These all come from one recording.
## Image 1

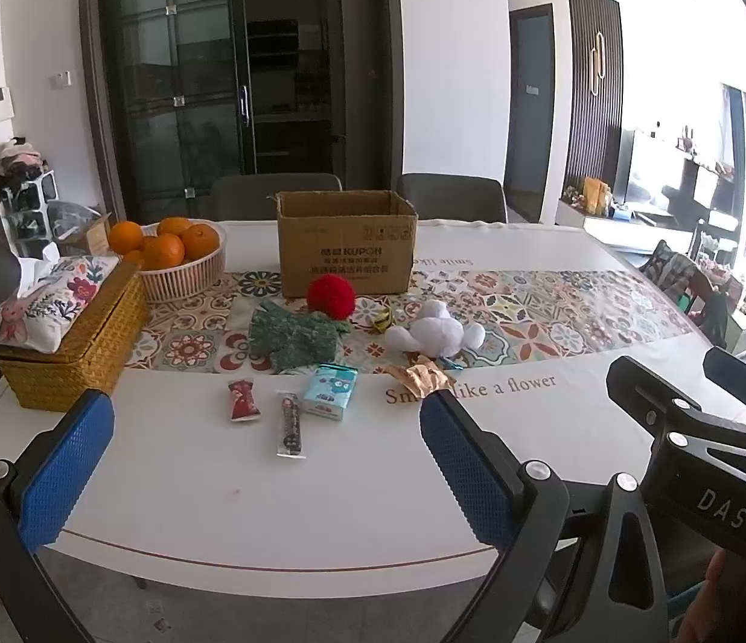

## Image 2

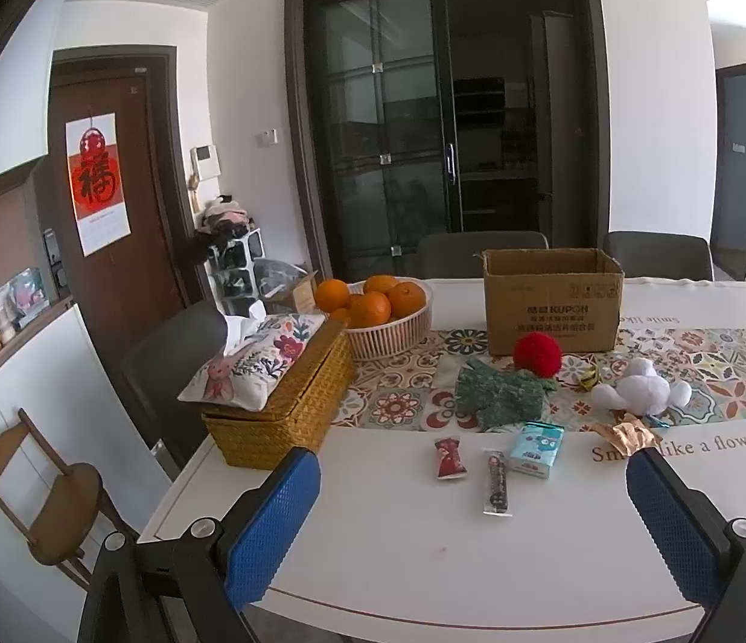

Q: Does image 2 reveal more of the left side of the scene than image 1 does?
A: yes
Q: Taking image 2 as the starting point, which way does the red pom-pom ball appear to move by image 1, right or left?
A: left
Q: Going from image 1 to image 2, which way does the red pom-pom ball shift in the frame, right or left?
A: right
